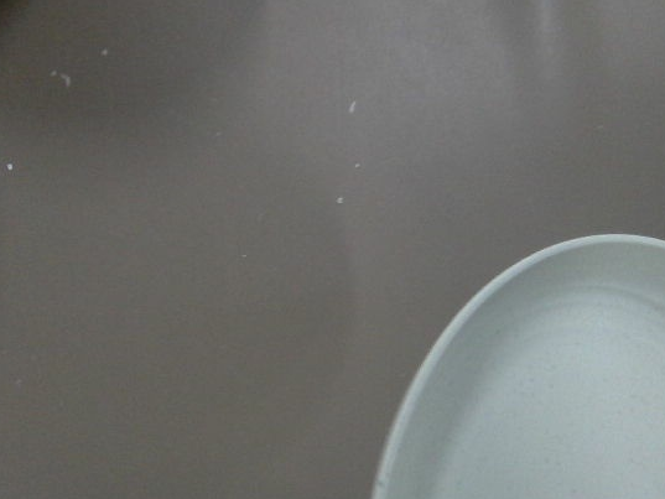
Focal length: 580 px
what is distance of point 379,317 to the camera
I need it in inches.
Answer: About 14.9 inches.
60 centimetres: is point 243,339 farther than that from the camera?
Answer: No
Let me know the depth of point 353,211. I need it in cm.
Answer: Point 353,211 sits about 38.2 centimetres away.
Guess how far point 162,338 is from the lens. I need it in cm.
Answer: About 33.5 centimetres.
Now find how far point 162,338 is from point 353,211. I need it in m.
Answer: That's roughly 0.145 metres.
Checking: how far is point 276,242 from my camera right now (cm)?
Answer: About 36.3 centimetres from the camera.
